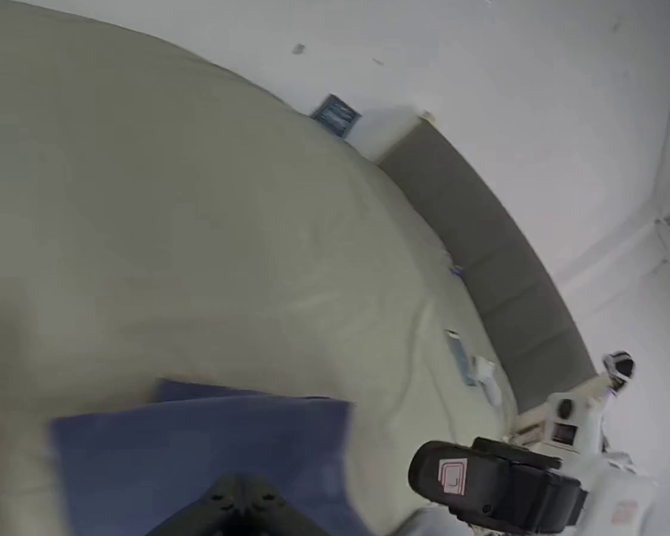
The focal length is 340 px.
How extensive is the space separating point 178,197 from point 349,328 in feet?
0.889

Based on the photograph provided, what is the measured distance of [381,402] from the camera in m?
0.415

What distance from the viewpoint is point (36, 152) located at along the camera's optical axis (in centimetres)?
23.2

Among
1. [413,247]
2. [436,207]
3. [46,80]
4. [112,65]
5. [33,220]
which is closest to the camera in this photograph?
[33,220]

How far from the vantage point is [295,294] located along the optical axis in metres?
0.403

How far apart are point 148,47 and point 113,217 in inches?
25.83

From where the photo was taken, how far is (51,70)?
0.326 meters

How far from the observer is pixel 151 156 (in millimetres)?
359

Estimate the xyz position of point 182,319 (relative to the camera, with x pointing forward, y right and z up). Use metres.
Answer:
(0.255, -0.124, -0.040)

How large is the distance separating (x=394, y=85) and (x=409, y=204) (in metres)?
0.493

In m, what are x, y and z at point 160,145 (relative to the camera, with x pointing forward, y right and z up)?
(0.385, -0.214, 0.169)

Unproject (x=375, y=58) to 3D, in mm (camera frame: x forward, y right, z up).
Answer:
(1152, 194, 789)

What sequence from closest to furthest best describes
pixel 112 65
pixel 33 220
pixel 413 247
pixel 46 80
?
pixel 33 220 → pixel 46 80 → pixel 112 65 → pixel 413 247

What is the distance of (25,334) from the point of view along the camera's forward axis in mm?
147

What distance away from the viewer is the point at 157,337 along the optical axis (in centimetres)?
22.6

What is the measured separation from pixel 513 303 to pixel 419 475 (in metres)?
0.978

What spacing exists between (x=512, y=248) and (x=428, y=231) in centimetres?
29.3

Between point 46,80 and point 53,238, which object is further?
point 46,80

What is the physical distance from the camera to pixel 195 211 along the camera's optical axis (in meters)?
0.354

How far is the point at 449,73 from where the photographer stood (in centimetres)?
130.4

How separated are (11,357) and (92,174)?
8.23 inches

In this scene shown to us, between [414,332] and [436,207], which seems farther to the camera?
[436,207]

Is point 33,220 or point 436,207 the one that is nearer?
point 33,220
